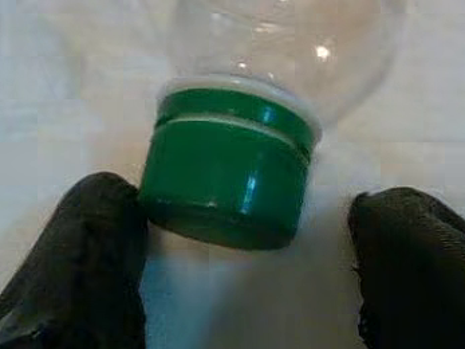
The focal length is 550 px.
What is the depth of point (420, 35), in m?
0.132
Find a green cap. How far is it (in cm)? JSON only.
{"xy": [227, 167], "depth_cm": 9.2}
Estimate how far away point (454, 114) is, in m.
0.123
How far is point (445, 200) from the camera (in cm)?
11.2
